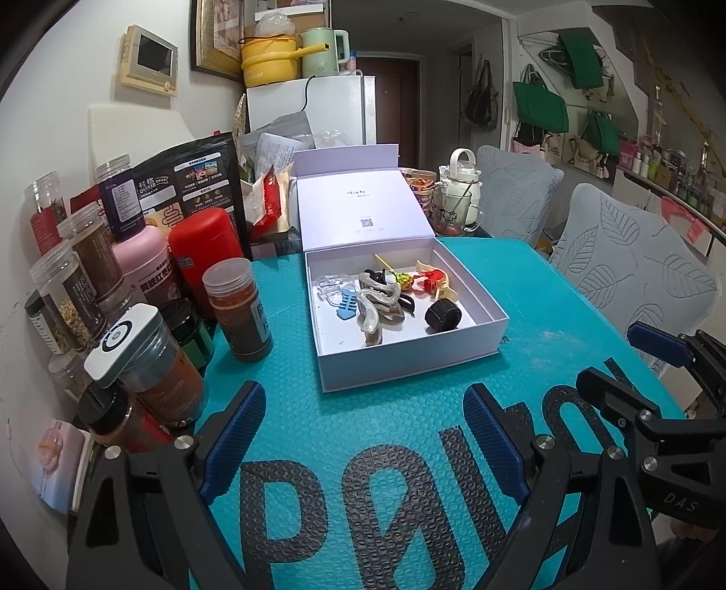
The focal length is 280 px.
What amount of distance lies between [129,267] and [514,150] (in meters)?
2.17

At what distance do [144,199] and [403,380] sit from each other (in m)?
0.46

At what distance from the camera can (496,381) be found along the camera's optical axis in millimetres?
290

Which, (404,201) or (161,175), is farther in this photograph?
(404,201)

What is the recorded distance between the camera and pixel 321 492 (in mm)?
205

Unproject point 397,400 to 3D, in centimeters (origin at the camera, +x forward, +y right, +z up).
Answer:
(28.1, 3.8, -9.9)

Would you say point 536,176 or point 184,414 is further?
point 536,176

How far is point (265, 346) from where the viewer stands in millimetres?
327

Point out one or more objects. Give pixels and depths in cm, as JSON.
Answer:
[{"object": "desk", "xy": [409, 431], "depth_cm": 25.1}, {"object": "open box", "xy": [411, 359], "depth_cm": 28.9}]

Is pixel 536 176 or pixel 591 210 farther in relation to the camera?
pixel 536 176

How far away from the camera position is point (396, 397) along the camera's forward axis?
0.933 ft

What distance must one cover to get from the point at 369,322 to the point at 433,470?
0.18m

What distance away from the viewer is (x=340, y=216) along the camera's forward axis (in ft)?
1.53

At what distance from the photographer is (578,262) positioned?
49.5cm

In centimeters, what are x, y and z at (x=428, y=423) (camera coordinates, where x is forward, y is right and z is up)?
(25.7, 6.7, -11.6)

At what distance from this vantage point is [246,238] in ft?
1.58

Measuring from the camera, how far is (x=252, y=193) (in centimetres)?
48.2

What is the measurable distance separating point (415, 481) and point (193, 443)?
0.21m
